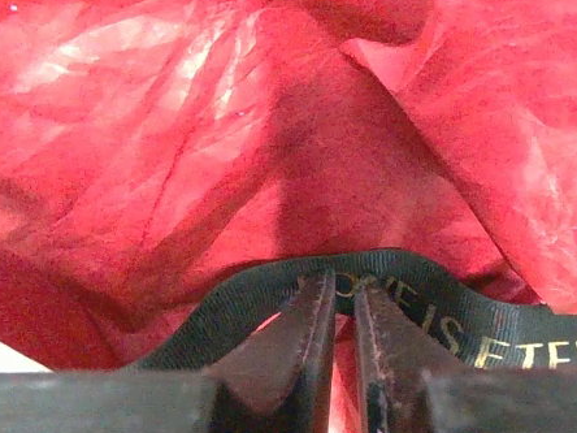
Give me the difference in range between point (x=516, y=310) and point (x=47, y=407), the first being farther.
0.094 m
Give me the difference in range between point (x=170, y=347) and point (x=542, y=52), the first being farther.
0.026 m
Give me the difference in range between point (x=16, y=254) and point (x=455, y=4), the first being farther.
0.034 m
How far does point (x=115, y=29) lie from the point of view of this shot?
0.133 m
